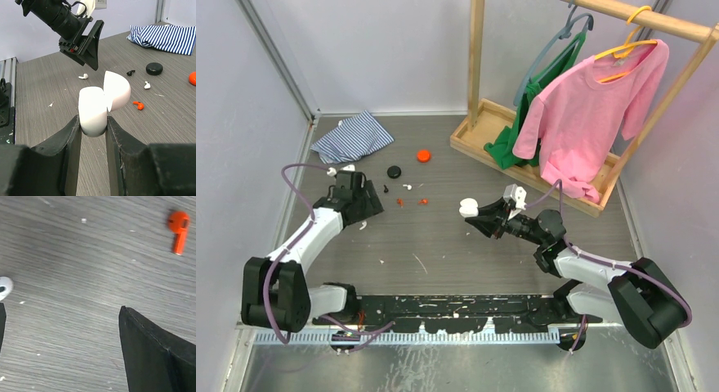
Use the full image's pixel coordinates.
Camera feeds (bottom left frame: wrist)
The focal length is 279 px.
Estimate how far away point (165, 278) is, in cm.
21.6
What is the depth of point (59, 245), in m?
0.20
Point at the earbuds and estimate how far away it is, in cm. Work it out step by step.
Pixel: (179, 229)
Endpoints: (177, 211), (177, 254)
Span in the image = 254 - 211 = 43 px
Actual span ≈ 3.2 cm
Distance = focal length * actual span / span in the image = 279 * 3.2 / 43 = 20.8 cm
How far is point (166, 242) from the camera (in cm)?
20.8
